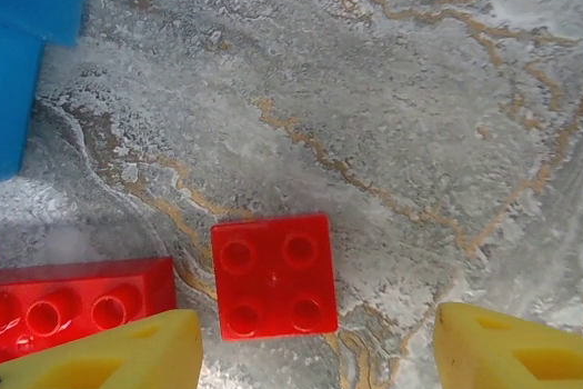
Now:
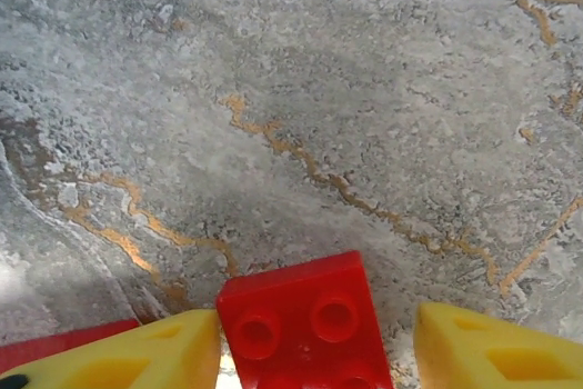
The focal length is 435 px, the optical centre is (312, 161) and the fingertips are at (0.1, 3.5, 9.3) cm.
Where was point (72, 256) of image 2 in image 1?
[129, 222]
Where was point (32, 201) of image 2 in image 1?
[101, 177]
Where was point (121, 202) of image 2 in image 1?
[171, 179]
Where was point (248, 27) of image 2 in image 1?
[275, 48]
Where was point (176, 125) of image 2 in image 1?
[218, 119]
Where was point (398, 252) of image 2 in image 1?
[386, 222]
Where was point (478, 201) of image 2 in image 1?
[447, 182]
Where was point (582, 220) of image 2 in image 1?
[527, 198]
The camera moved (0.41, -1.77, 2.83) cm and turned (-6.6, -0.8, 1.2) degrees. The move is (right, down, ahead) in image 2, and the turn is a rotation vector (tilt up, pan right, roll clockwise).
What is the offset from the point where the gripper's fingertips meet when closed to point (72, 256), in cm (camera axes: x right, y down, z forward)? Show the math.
Same point in image 1: (129, 222)
Lens distortion: small
Corrected for the turn = (129, 222) rotated by (6.6, 0.8, -1.2) degrees = (139, 175)
Shift in y = 175 - 256 = -81 px
Pixels from centre = 175 - 161 = 14 px
Depth = (focal length * move down - pixels from centre * move ahead) / shift = (435 * (-1.77) - 14 * 2.83) / (-81) = (-769.95 - 39.62) / (-81) = -809.57 / (-81) = 10.0 cm
Right of the camera = (x - centre x) * depth / focal length = (72 - 312) * 10.0 / 435 = -5.5 cm
Down from the camera = (y - centre y) * depth / focal length = (256 - 161) * 10.0 / 435 = 2.2 cm
From the fingertips = (right, down, depth) - fingertips = (-5.5, 2.2, 10.0) - (0.1, 3.5, 9.3) = (-5.6, -1.3, 0.7) cm
Between the fingers? no
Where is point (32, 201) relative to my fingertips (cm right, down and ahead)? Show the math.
Same point in image 1: (101, 177)
Lens distortion: small
Corrected for the turn = (101, 177) rotated by (6.6, 0.8, -1.2) degrees = (108, 131)
Shift in x = 108 - 32 = 76 px
Pixels from centre = 108 - 312 = -204 px
Depth = (focal length * move right - pixels from centre * move ahead) / shift = (435 * 0.41 - (-204) * 2.83) / 76 = (178.35 - (-577.32)) / 76 = 755.67 / 76 = 9.9 cm
Right of the camera = (x - centre x) * depth / focal length = (32 - 312) * 9.9 / 435 = -6.4 cm
Down from the camera = (y - centre y) * depth / focal length = (201 - 161) * 9.9 / 435 = 0.9 cm
From the fingertips = (right, down, depth) - fingertips = (-6.4, 0.9, 9.9) - (0.1, 3.5, 9.3) = (-6.5, -2.6, 0.6) cm
Between the fingers? no
